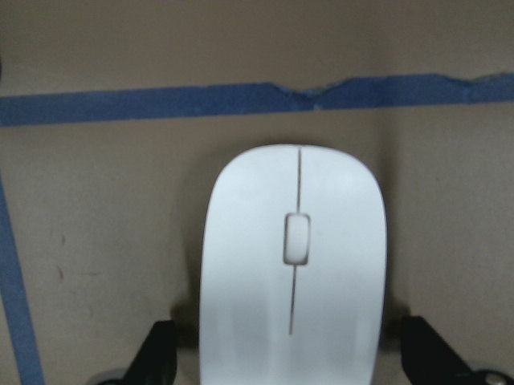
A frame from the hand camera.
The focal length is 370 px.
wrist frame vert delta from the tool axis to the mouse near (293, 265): up by 3.5 cm
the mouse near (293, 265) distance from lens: 13.0 cm
